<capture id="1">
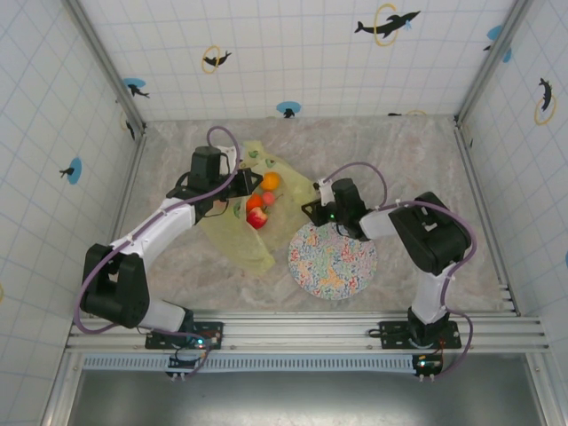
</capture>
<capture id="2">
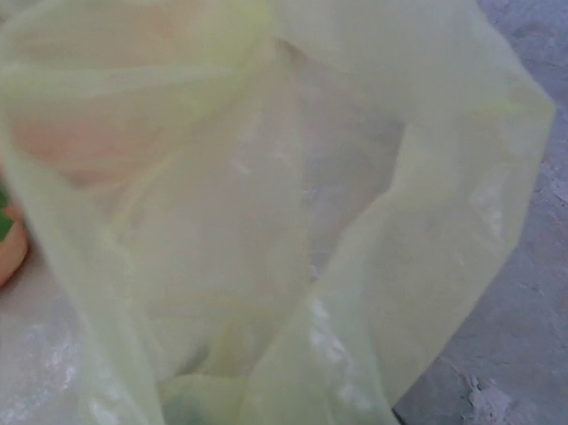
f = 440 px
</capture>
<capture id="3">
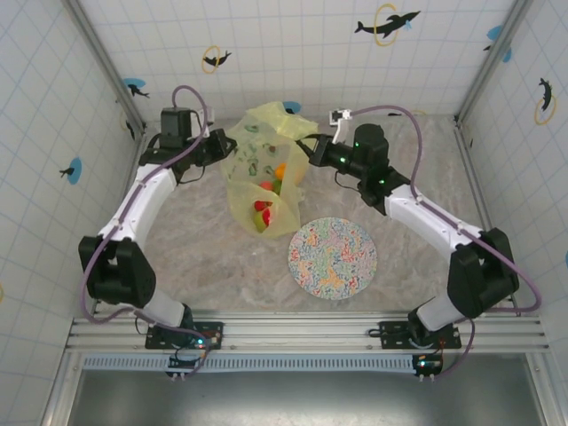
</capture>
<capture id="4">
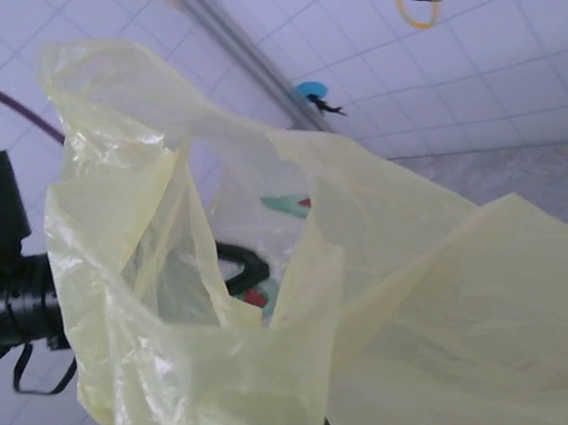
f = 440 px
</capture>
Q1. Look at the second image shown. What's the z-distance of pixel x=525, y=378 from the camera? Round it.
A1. 4 in

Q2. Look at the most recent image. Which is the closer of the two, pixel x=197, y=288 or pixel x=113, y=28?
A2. pixel x=197, y=288

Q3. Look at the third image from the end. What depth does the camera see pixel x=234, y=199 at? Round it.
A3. 6 in

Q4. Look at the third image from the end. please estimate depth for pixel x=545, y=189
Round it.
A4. 5 in

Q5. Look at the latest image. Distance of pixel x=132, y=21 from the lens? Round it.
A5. 26 in

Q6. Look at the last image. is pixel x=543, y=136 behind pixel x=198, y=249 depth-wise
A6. yep

